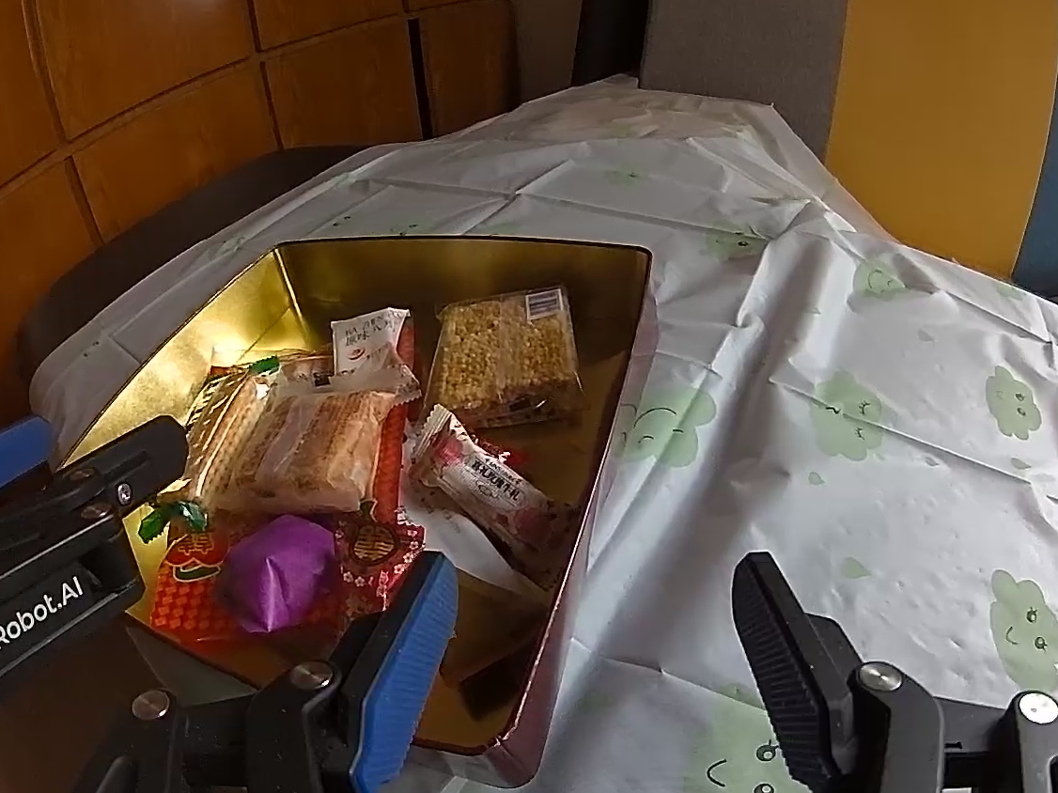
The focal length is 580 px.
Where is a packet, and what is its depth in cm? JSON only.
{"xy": [504, 359], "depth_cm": 28.8}
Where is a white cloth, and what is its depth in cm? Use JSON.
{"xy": [947, 453], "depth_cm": 26.8}
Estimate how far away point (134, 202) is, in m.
0.660
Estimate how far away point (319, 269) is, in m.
0.376
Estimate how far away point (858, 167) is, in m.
0.847
